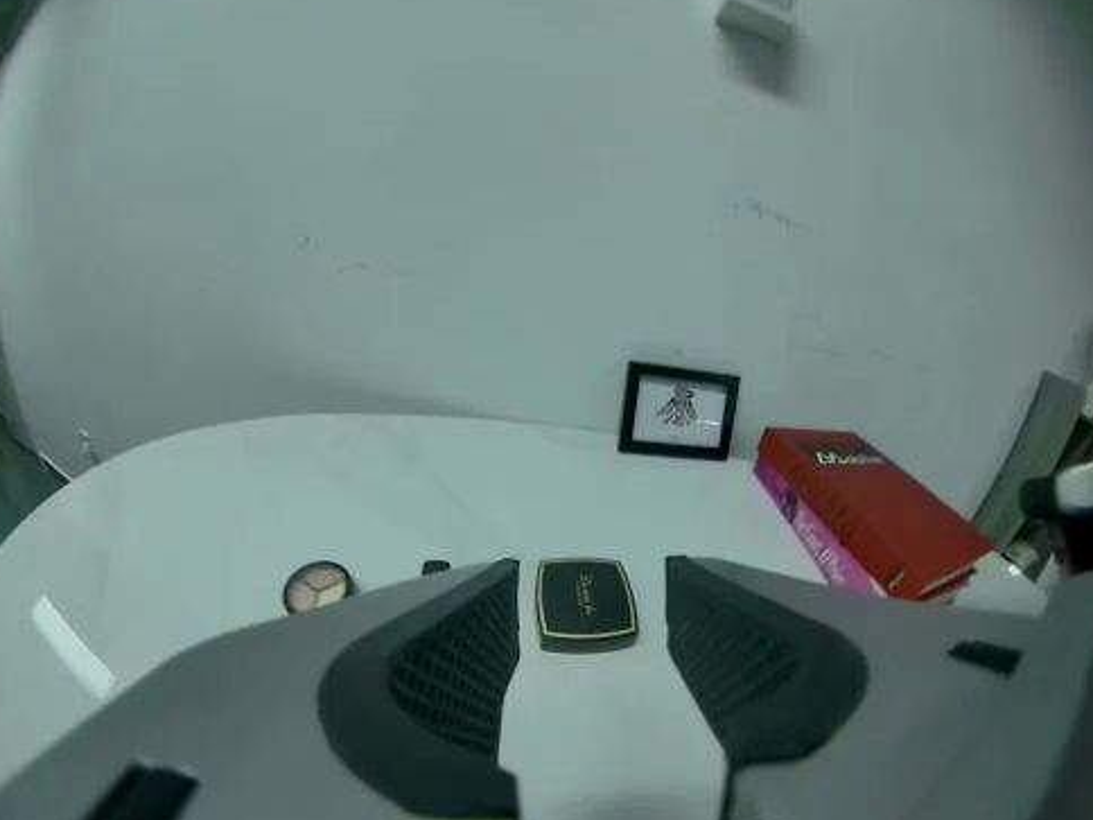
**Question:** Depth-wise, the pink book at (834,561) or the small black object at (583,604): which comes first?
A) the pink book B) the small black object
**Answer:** B) the small black object

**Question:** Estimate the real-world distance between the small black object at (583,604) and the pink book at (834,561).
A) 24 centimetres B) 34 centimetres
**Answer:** A) 24 centimetres

